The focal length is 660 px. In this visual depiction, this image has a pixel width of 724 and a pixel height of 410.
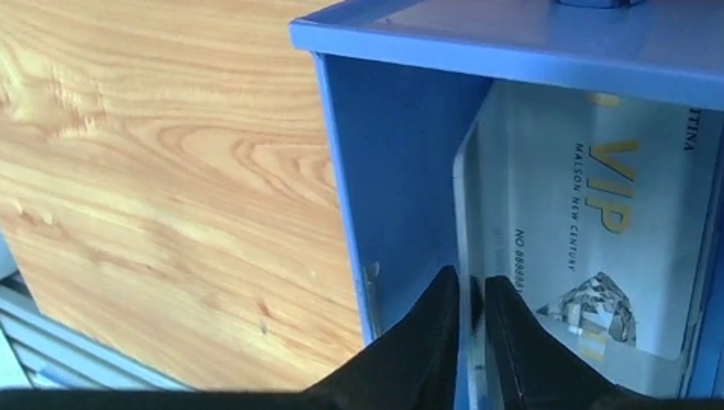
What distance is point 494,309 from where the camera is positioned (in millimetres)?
122

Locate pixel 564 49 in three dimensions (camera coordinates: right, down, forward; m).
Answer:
(0.027, -0.021, 0.085)

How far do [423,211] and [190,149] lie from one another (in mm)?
154

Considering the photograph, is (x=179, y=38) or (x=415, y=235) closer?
(x=415, y=235)

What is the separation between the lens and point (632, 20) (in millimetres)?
95

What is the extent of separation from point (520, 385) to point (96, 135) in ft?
0.901

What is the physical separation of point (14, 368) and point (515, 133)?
1.626 feet

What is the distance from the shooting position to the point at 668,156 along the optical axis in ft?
0.466

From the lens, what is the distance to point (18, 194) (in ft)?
1.295

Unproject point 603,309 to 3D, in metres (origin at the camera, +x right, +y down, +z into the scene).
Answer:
(0.067, 0.029, 0.174)

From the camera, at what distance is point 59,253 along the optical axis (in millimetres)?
403

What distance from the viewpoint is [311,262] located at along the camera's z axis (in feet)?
0.876

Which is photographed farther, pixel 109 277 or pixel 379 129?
pixel 109 277

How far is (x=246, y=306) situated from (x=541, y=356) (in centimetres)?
23.5

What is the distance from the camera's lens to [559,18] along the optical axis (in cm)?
10.0

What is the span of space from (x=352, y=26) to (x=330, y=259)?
162 millimetres

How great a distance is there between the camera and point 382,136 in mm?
131

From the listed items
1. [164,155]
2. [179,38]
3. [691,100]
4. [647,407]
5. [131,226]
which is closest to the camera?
[647,407]

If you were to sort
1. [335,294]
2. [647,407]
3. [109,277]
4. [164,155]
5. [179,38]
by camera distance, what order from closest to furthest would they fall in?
1. [647,407]
2. [179,38]
3. [335,294]
4. [164,155]
5. [109,277]

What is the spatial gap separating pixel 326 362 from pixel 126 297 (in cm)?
14.1

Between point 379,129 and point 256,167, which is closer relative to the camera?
point 379,129

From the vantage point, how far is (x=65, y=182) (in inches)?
13.99

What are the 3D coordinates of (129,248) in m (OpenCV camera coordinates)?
(-0.114, 0.022, 0.351)
